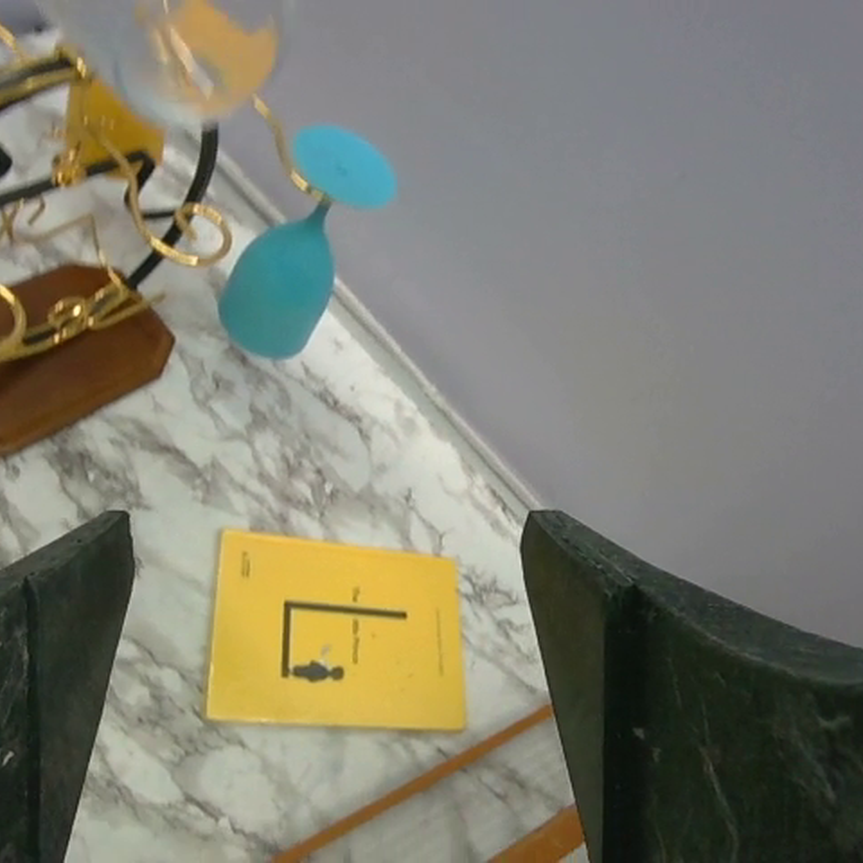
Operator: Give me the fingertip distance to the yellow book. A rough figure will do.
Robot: about 0.45 meters
